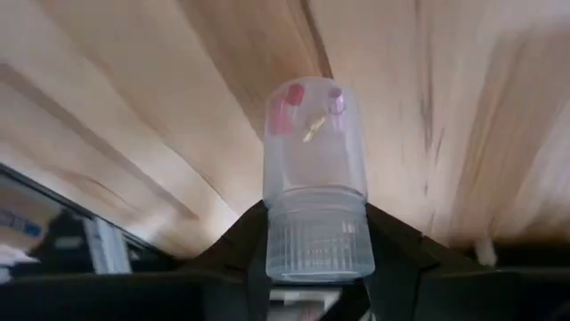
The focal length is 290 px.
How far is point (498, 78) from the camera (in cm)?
10.6
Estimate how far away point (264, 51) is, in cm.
10.4
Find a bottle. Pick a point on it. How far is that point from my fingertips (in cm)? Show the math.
Where the fingertips would meet: at (317, 210), depth ≈ 10.9 cm
Bottle: at (315, 193), depth ≈ 8.6 cm
Ahead = object depth - fingertip depth = 8.6 - 10.9 = -2.3 cm
Right of the fingertips ≈ -0.3 cm
Down from the fingertips ≈ -0.9 cm
Straight-line distance = √(ahead² + right² + down²) = √((-2.3)² + (-0.3)² + (-0.9)²) = 2.5 cm
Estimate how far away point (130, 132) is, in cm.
14.7
